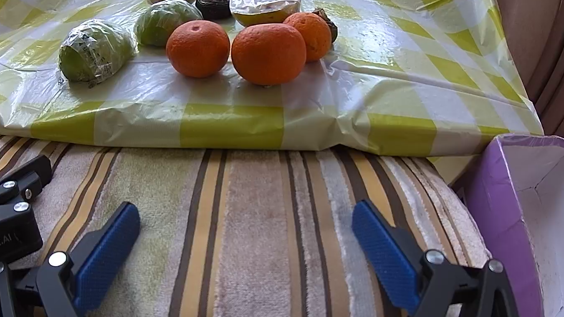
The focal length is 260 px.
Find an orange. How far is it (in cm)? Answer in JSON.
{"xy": [267, 52], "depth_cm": 13.7}
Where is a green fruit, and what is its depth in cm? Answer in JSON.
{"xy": [153, 28], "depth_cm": 18.1}
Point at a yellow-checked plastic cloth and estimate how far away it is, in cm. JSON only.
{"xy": [418, 75], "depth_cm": 18.6}
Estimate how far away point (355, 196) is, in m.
0.12
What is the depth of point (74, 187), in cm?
11.7
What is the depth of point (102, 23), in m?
0.16
